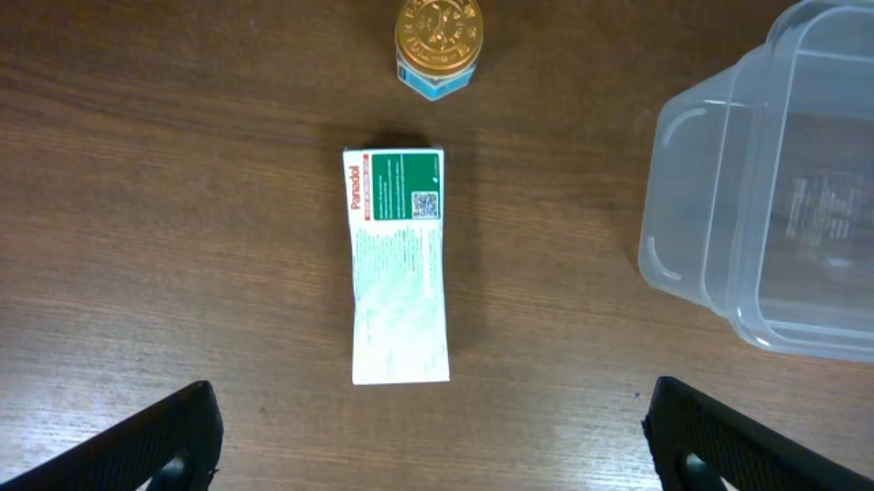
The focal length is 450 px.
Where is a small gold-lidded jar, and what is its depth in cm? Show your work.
Location: (439, 32)
Edge pixels: (396, 50), (480, 50)
Span in the image = 480 - 396 = 84 px
Physical span: about 3.8 cm
Depth = focal length * physical span / span in the image = 450 * 3.8 / 84 = 20.4 cm
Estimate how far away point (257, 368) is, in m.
0.254
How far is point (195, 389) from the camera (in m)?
0.088
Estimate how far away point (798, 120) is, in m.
0.263
